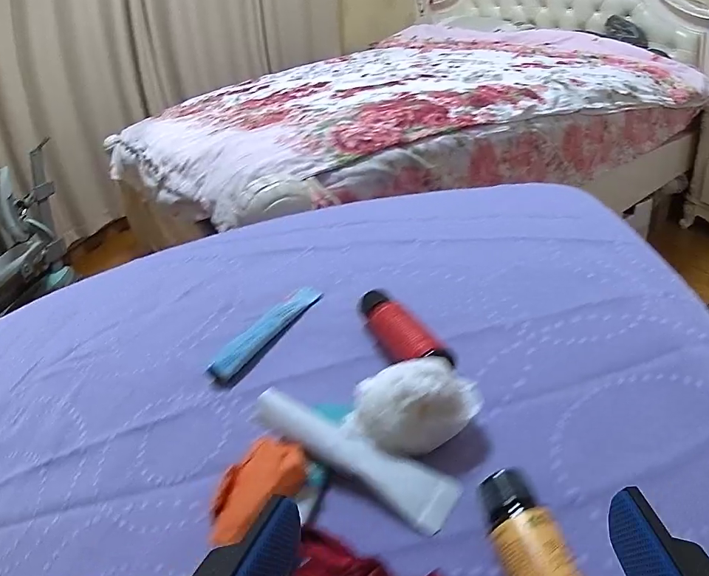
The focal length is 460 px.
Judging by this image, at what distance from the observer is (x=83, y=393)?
10.63 inches

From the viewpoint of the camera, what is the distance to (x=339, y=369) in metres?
0.234

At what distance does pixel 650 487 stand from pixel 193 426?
0.721 ft

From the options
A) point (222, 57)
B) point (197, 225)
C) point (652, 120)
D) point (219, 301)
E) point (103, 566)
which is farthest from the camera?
point (222, 57)

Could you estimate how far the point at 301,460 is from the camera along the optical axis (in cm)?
16.9

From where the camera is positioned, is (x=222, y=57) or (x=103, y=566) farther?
(x=222, y=57)

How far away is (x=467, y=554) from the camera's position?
13.8 centimetres

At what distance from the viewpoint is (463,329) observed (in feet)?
0.788

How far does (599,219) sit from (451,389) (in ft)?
0.782

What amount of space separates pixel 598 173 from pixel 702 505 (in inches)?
39.32

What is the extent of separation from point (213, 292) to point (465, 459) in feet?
0.760

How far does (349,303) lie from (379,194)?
35.8 cm

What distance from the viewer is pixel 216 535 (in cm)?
15.0

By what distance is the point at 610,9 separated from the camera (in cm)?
157.2

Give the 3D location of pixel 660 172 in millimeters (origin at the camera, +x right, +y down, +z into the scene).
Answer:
(955, -432, 1205)

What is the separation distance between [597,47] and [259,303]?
1708 millimetres

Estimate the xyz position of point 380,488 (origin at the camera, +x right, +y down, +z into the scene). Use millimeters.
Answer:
(8, 75, 160)

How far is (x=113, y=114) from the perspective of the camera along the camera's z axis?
88.33 inches

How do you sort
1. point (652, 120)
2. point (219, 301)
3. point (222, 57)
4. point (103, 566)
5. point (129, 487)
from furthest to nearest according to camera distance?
point (222, 57)
point (652, 120)
point (219, 301)
point (129, 487)
point (103, 566)

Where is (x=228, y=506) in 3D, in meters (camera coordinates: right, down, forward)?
(-0.053, 0.082, 0.158)

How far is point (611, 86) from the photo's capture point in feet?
3.006

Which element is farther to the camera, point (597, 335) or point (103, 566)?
point (597, 335)

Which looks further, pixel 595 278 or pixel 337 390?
pixel 595 278
